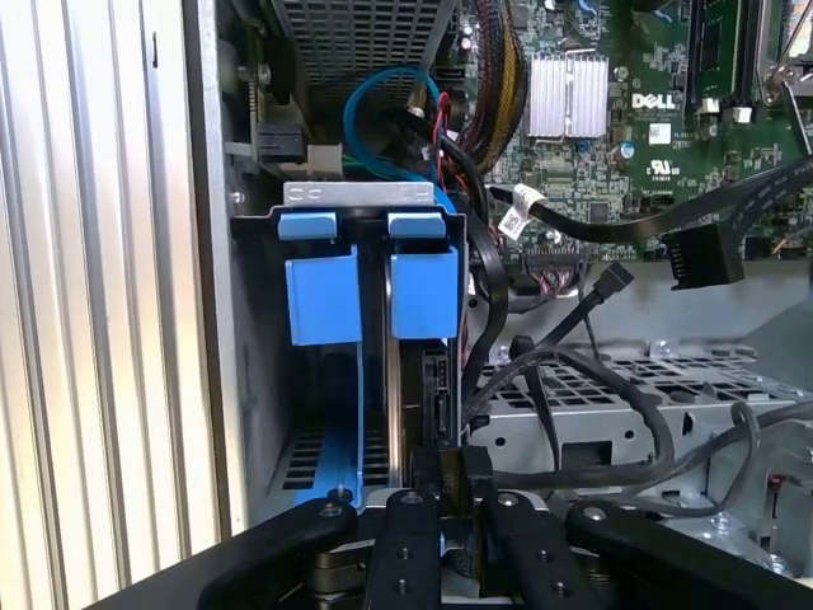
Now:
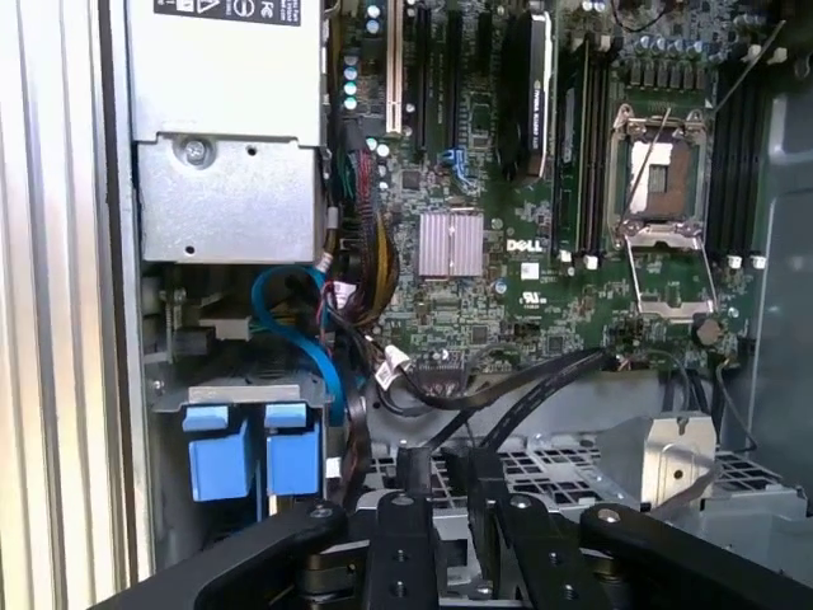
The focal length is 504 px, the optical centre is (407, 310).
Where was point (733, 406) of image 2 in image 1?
out of view
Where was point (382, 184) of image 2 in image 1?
hidden
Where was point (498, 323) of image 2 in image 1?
[621, 199]
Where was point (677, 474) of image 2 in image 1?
out of view
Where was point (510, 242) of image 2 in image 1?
[636, 96]
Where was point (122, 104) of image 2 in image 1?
out of view
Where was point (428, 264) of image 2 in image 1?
[540, 122]
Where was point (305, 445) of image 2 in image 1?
[441, 268]
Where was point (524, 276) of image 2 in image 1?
[652, 140]
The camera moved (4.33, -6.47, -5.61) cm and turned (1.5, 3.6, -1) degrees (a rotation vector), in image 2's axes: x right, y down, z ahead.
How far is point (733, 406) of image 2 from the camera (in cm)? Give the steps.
Match in image 1: out of view, so can't triangulate
Depth by eye ≈ 39.5 cm
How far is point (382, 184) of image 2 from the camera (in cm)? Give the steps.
Match in image 1: hidden, so can't triangulate
Depth by eye ≈ 33.2 cm
